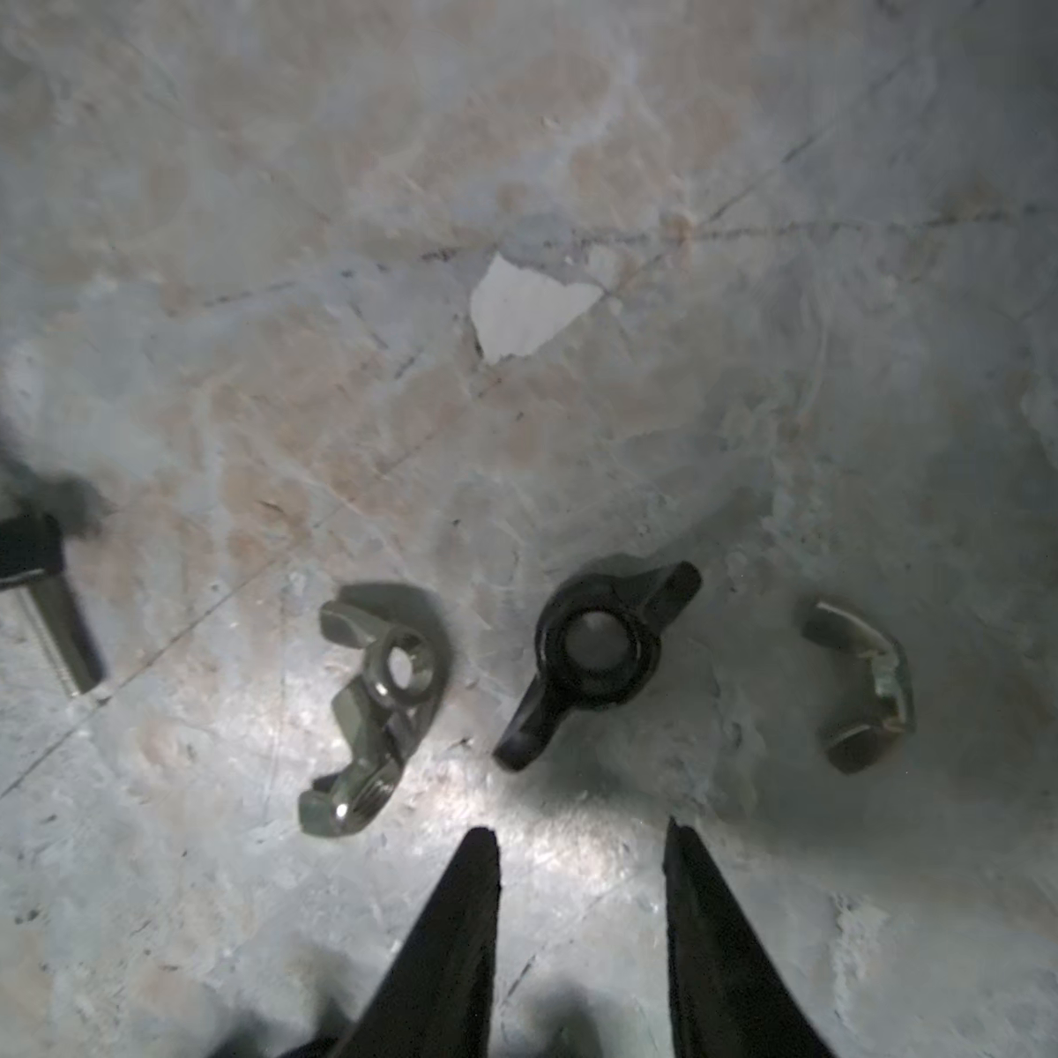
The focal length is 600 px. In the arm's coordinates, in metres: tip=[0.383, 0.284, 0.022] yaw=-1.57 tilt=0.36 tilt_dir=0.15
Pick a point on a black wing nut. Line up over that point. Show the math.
Black wing nut: at (599, 655)
Going straight down, the gripper lands at: (567, 810)
Offset right in the picture: about 0.006 m
Offset up in the picture: about 0.028 m
Picture right, in the arm's axes = (cos(yaw), sin(yaw)) = (cos(-1.57), sin(-1.57)) = (0.001, -1.000)
Picture up, in the arm's axes = (-sin(yaw), cos(yaw)) = (1.000, 0.001)
Move = offset right * picture right + offset up * picture up = 0.006 * (0.001, -1.000) + 0.028 * (1.000, 0.001) = (0.028, -0.006) m
Goal = tip + move = (0.383, 0.284) + (0.028, -0.006) = (0.411, 0.278) m
Length of the move = sqrt(0.028^2 + (-0.006)^2) = 0.029 m
Lined up before the move (within 0.02 m)? 0.029 >= 0.02, so no
